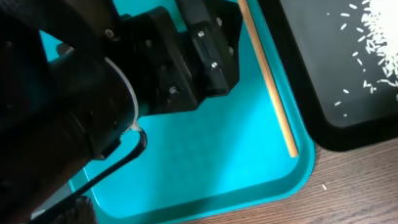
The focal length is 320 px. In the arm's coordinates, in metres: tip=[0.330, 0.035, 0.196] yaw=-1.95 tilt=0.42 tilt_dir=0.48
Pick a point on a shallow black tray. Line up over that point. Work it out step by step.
Shallow black tray: at (329, 135)
Going straight down, the gripper lands at: (319, 104)
Offset right in the picture ≈ 0.009 m
Offset up in the picture ≈ -0.026 m
Picture right, in the arm's axes = (cos(yaw), sin(yaw)) = (cos(-1.95), sin(-1.95)) = (-0.370, -0.929)
Picture up, in the arm's axes = (-sin(yaw), cos(yaw)) = (0.929, -0.370)
Move = offset right * picture right + offset up * picture up = 0.009 * (-0.370, -0.929) + (-0.026) * (0.929, -0.370) = (-0.027, 0.001) m
New position = tip + move = (0.330, 0.035) + (-0.027, 0.001) = (0.303, 0.036) m
Distance to move = sqrt((-0.027)^2 + 0.001^2) = 0.027 m
Already lined up (within 0.02 m)? 0.027 >= 0.02, so no
